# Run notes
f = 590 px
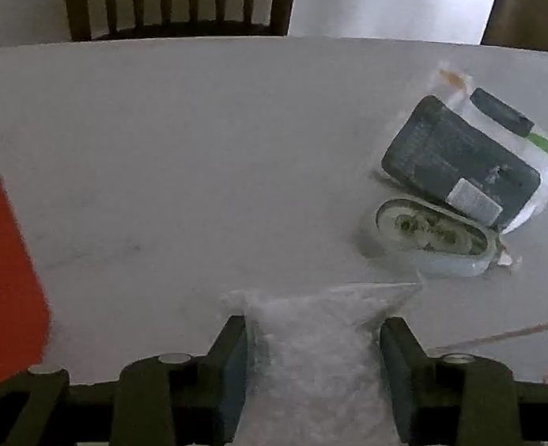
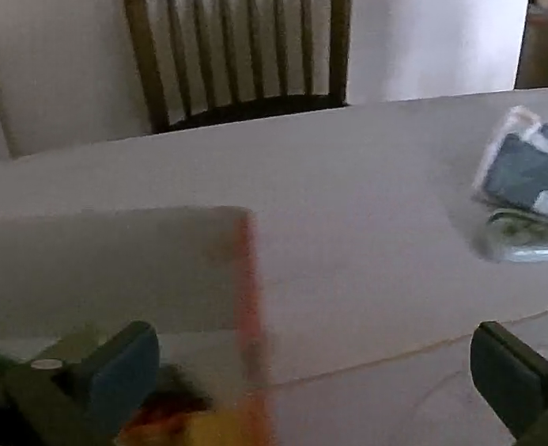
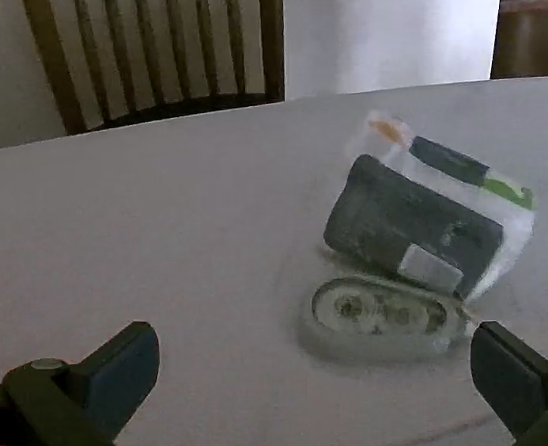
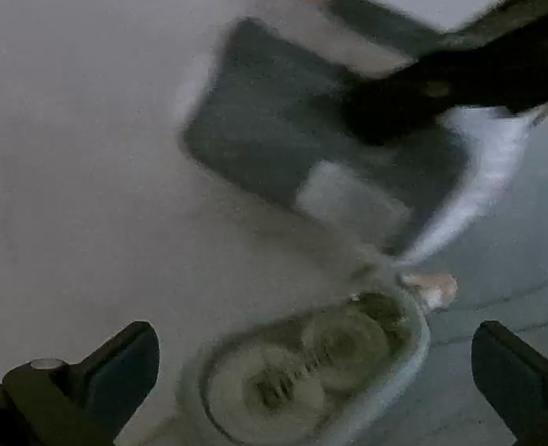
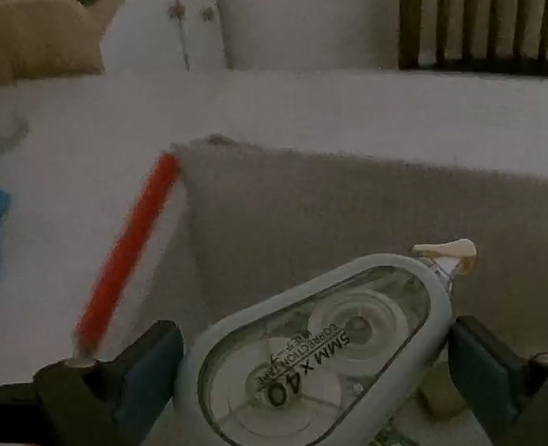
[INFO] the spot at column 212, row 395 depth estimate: 13.0 cm
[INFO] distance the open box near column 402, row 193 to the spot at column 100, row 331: 12.4 cm
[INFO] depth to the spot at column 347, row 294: 15.1 cm
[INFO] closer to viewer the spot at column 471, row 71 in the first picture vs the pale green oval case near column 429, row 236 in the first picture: the pale green oval case near column 429, row 236 in the first picture
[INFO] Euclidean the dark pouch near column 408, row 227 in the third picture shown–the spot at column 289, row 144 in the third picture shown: 14.3 cm
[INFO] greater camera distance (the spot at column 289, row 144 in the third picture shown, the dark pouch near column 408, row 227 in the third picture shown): the spot at column 289, row 144 in the third picture shown
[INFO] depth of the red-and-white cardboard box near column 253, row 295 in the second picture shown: 29.3 cm
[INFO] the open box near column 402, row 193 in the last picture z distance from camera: 22.9 cm
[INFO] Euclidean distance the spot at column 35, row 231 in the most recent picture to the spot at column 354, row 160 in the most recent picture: 22.8 cm
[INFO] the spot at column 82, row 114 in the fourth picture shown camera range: 23.8 cm
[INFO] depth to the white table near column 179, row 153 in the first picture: 38.0 cm
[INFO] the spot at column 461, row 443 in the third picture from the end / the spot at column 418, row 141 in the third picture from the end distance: 15.6 cm
